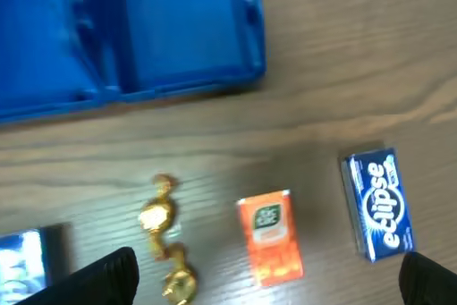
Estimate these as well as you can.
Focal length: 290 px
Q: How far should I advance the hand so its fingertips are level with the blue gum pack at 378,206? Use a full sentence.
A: Moving straight along its axis, the tool tip reaches the level of the blue gum pack at 378,206 after 0.107m.
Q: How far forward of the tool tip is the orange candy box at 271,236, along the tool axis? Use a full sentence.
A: Looking down the gripper's axis, the fingertips are behind the orange candy box at 271,236 by 0.089m.
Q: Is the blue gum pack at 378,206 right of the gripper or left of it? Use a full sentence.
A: The side of the gripper that the blue gum pack at 378,206 is on is the right.
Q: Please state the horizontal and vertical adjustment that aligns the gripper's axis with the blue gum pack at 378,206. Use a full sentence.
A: Aligning the claw with the blue gum pack at 378,206 in the gripper's own frame takes 0.076m right and 0.047m down.
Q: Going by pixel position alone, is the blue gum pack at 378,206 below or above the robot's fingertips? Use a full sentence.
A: In the picture, the blue gum pack at 378,206 is above the robot's fingertips.
